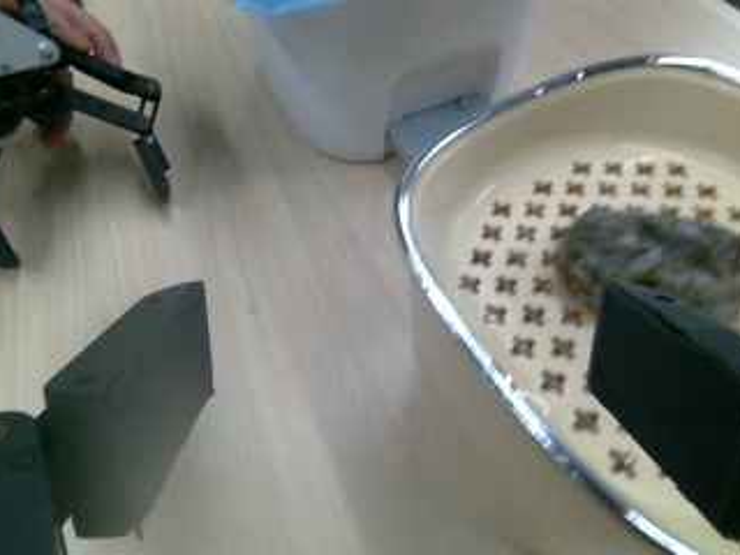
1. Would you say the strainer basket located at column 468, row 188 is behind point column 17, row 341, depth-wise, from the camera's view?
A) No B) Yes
A
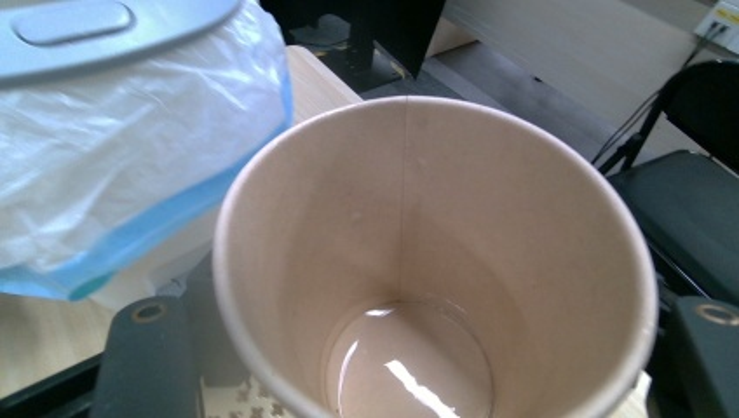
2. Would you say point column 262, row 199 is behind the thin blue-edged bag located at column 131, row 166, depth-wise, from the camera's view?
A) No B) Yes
A
